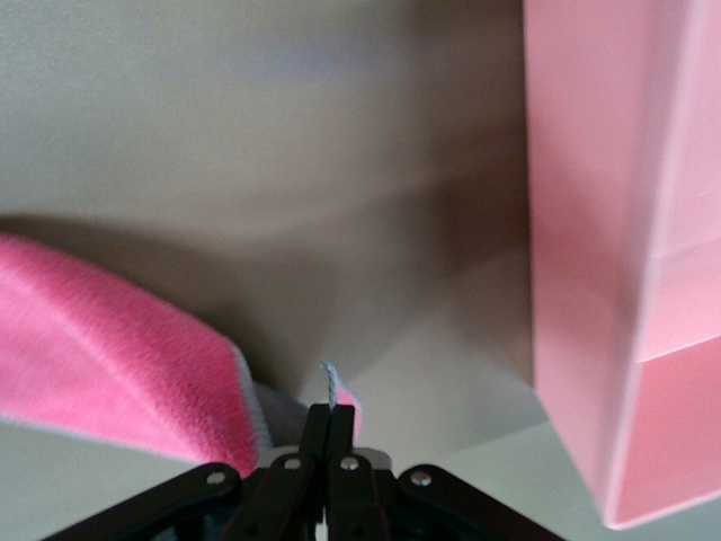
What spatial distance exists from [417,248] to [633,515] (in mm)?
217

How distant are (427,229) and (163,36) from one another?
15.4 cm

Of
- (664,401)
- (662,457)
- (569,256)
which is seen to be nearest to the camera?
(569,256)

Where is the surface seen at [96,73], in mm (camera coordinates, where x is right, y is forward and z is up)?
(-108, 174, 80)

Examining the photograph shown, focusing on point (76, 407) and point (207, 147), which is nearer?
point (207, 147)

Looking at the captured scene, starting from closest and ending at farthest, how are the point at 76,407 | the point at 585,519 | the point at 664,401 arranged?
the point at 76,407 < the point at 664,401 < the point at 585,519

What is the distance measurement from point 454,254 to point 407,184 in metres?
0.056

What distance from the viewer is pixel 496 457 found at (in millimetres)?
383

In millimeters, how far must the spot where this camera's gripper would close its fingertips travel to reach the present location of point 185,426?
83

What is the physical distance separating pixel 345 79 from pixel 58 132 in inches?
4.91

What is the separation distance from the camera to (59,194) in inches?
7.70

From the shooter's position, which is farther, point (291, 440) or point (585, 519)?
point (585, 519)

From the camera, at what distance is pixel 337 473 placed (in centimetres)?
11.3

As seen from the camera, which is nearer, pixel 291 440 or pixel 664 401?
pixel 291 440

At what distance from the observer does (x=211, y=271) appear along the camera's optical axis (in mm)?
232

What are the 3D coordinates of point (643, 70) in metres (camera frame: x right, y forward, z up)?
(0.084, 0.130, 0.061)

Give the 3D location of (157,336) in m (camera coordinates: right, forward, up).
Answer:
(-0.102, 0.216, -0.032)

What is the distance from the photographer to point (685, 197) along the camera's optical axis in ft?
0.880

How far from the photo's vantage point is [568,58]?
16.7 centimetres

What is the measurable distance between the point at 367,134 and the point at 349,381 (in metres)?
0.165

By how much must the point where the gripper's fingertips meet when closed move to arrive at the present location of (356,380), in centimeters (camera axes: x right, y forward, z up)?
(0.6, 13.3, -1.4)

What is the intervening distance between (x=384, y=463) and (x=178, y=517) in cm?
6.1

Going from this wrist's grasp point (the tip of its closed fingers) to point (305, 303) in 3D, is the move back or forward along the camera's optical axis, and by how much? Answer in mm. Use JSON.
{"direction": "forward", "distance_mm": 91}

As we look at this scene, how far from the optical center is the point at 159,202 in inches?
8.14

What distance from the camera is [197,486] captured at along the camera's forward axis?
0.346 ft

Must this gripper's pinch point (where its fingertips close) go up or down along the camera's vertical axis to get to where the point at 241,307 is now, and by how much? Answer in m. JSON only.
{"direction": "up", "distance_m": 0.040}

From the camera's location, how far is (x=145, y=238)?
0.215 m
